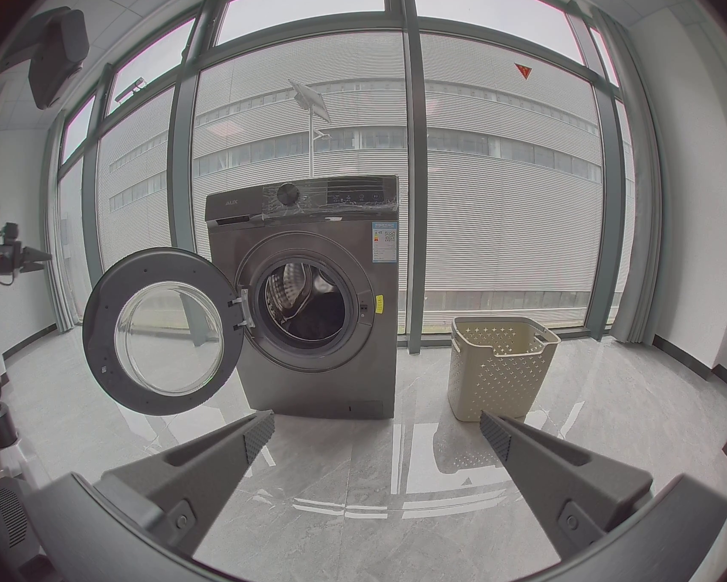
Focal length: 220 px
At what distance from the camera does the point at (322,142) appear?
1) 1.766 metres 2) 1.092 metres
2
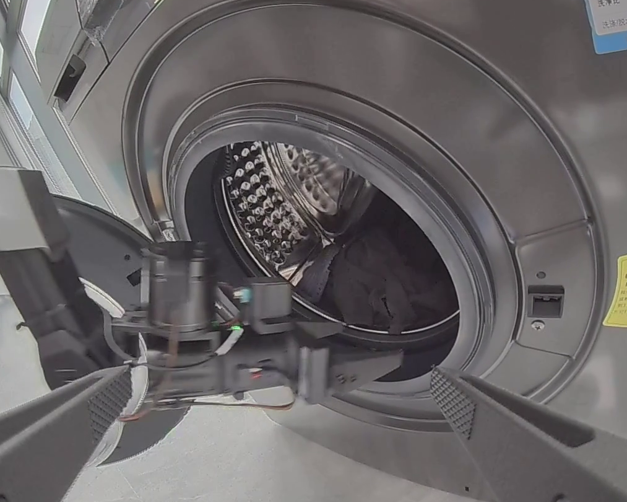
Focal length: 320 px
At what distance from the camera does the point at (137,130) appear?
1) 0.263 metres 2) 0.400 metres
1
